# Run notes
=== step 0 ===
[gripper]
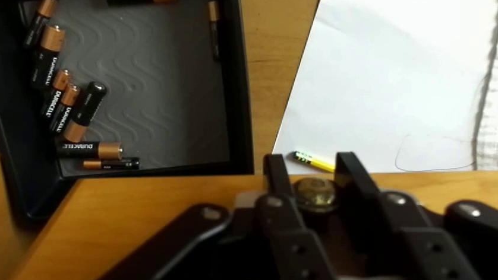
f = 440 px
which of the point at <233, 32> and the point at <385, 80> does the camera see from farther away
the point at <385, 80>

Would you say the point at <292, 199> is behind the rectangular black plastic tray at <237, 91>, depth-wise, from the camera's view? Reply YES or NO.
NO

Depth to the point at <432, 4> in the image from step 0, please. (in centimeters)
31.5 centimetres

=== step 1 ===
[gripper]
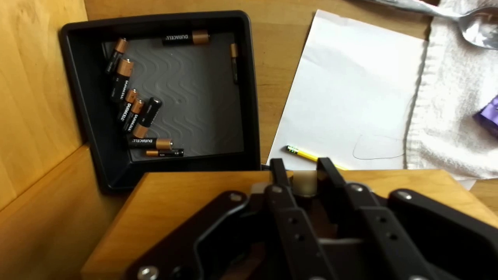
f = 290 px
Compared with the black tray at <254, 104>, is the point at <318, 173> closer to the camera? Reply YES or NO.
YES

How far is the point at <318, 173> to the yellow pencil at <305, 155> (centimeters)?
19.6 centimetres

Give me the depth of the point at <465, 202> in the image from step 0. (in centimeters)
12.7 centimetres

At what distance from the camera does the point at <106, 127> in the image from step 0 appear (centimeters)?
33.0 centimetres

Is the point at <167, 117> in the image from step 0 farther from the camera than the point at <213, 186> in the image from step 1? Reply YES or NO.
YES

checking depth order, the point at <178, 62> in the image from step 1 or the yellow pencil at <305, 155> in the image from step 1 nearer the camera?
the point at <178, 62> in the image from step 1

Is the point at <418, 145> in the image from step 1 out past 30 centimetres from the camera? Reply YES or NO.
YES

